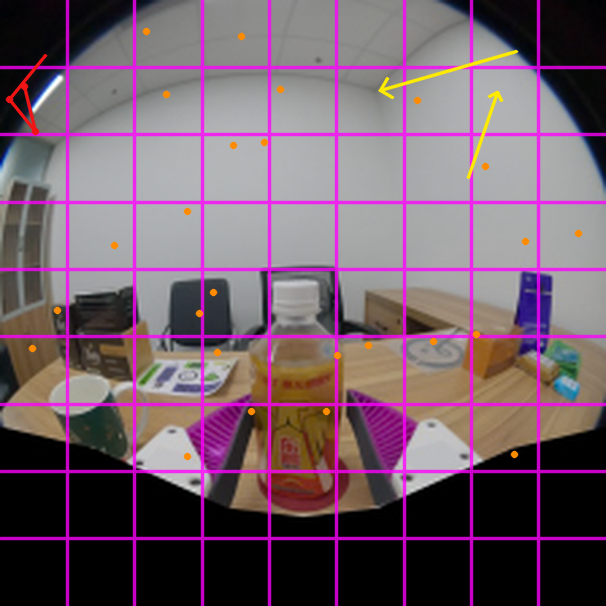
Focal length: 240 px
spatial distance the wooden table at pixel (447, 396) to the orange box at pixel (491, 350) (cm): 11.3
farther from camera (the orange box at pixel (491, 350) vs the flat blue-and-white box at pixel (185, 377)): flat blue-and-white box
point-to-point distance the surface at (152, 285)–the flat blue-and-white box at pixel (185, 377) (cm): 127.8
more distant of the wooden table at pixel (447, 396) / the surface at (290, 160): surface at (290, 160)
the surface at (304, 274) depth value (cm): 128.3
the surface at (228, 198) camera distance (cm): 135.3
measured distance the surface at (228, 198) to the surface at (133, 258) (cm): 76.7
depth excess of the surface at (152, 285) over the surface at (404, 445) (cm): 125.6
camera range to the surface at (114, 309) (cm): 30.1
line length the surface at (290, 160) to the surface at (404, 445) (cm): 165.7
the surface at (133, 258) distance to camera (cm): 127.0
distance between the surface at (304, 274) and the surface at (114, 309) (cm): 104.5
